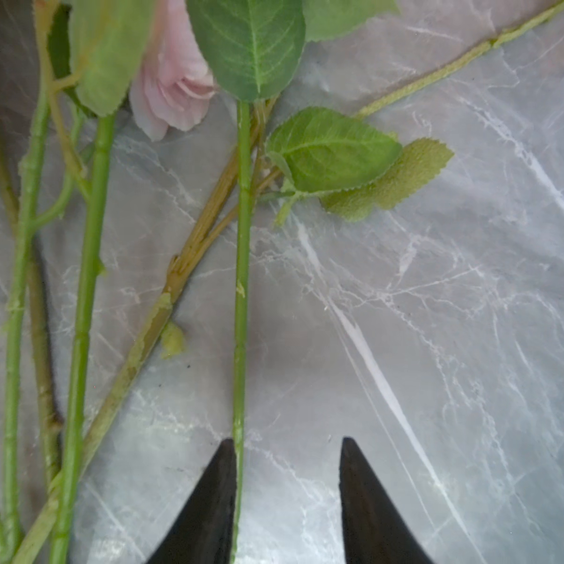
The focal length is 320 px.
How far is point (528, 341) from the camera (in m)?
0.148
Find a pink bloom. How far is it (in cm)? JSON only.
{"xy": [173, 87], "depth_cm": 11.9}
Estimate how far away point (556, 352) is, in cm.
14.9
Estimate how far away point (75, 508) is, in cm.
12.5
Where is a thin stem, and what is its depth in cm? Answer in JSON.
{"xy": [75, 398], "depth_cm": 10.9}
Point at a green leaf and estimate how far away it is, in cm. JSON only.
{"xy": [251, 34], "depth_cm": 11.0}
